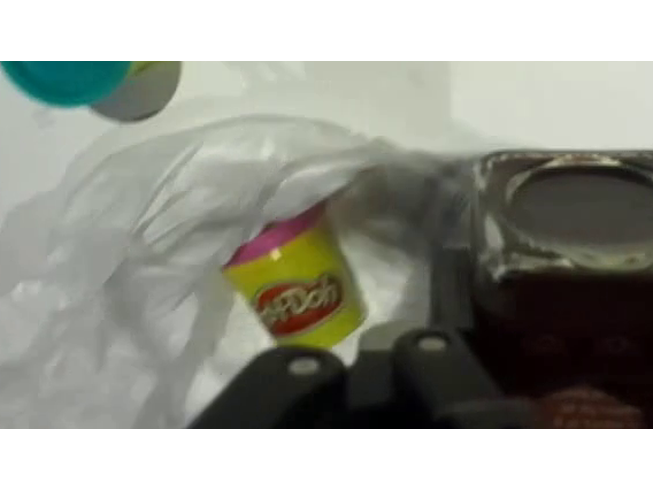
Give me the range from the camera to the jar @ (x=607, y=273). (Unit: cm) About 13.3 cm.
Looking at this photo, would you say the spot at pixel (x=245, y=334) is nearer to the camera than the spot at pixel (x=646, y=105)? No.
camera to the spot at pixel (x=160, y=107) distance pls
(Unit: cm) About 36.1 cm.
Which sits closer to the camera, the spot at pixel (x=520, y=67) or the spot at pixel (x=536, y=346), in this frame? The spot at pixel (x=536, y=346).
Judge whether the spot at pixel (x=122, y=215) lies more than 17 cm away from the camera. Yes.
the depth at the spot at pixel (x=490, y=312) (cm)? About 14.0 cm.
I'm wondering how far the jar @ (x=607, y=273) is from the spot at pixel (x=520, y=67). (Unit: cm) About 20.0 cm.
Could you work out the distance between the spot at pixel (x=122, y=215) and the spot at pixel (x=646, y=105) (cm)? About 20.8 cm.
